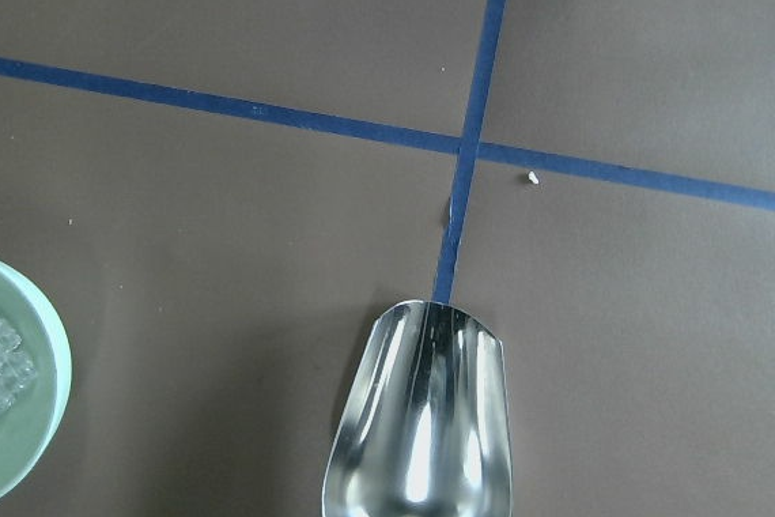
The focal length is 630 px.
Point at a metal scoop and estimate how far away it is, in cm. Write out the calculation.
Location: (416, 491)
Edge pixels: (337, 431), (507, 431)
Apparent span = 507 - 337 = 170 px
Real span ~ 9.3 cm
Depth = focal length * real span / apparent span = 630 * 9.3 / 170 = 34.5 cm
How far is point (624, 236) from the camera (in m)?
0.356
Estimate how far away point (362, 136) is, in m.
0.357
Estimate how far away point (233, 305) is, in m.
0.360
